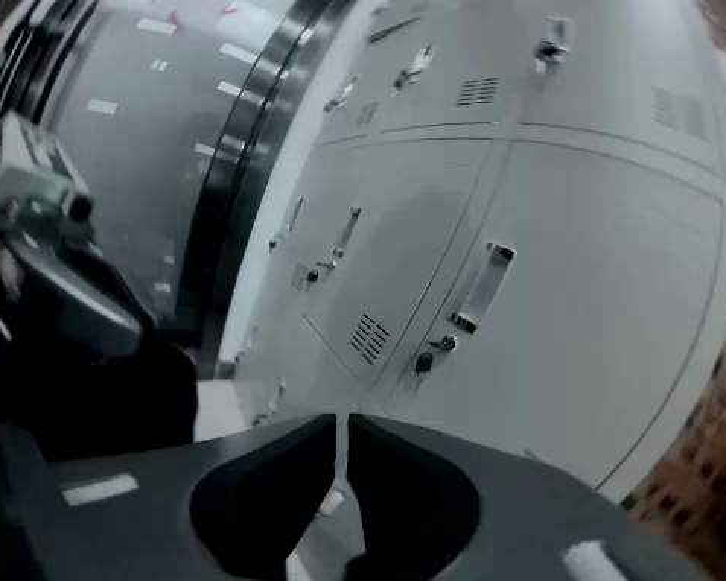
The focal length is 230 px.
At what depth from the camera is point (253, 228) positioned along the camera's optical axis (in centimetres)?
68.1

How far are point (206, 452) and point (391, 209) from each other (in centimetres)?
39.2

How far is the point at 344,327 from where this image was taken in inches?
16.12

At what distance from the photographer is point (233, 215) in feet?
2.092

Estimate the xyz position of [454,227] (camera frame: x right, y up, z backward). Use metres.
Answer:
(0.120, 0.084, -0.293)

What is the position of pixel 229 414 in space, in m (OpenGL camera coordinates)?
(-0.461, -0.423, -0.649)

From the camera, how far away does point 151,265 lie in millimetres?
587

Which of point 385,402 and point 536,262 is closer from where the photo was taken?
point 536,262

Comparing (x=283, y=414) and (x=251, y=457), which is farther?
(x=283, y=414)

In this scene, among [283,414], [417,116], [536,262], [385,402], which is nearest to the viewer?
[536,262]

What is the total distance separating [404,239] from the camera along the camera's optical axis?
1.151 ft

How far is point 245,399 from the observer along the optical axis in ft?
2.378

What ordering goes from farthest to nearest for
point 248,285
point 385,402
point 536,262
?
point 248,285 > point 385,402 > point 536,262

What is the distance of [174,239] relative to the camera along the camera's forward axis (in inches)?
23.74

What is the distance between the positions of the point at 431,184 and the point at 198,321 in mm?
840

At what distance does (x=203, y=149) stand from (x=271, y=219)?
12.36 inches

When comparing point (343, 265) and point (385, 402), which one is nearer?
point (385, 402)

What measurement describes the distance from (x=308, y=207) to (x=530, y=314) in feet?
1.901

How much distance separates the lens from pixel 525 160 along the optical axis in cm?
23.2

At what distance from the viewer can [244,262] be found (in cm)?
69.9

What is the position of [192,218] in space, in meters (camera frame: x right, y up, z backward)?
(-0.533, 0.241, -0.612)

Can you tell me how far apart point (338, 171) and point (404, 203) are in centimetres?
26.2

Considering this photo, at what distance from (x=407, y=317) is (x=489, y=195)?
0.631ft
